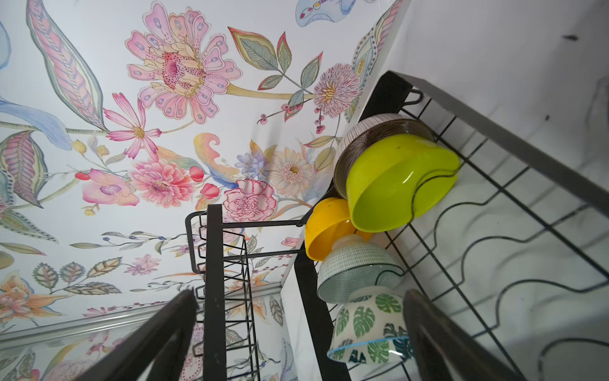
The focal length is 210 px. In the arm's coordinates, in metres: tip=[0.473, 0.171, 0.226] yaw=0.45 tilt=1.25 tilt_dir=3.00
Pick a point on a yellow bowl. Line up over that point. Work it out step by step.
Yellow bowl: at (402, 160)
Spot straight below the gripper: (520, 259)
Gap right in the image: about -0.036 m
Gap up in the image: about 0.074 m
Image right, in the arm's axes = (cos(yaw), sin(yaw)) = (cos(0.45), sin(0.45)) = (0.900, 0.435)
Image up, in the arm's axes = (-sin(yaw), cos(yaw)) = (-0.435, 0.900)
Move = gap right * image right + gap up * image up = -0.036 * (0.900, 0.435) + 0.074 * (-0.435, 0.900) = (-0.065, 0.051) m
Target = tip + move = (0.473, 0.171) + (-0.065, 0.051) = (0.408, 0.222) m
Length of the move = sqrt((-0.065)^2 + 0.051^2) = 0.083 m
Lined up already (within 0.02 m)? 0.083 >= 0.02, so no
